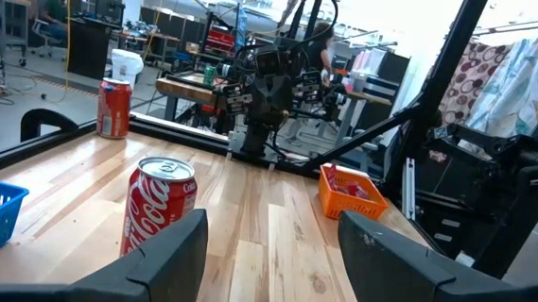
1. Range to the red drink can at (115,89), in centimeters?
63.0cm.
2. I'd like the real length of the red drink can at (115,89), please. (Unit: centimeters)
12.2cm.
